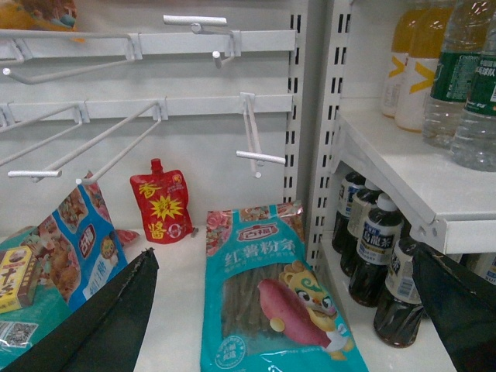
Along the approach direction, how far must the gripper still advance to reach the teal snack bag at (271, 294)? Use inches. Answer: 9.1 in
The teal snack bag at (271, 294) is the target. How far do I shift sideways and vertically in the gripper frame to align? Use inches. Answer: right by 0.7 in, then down by 11.0 in
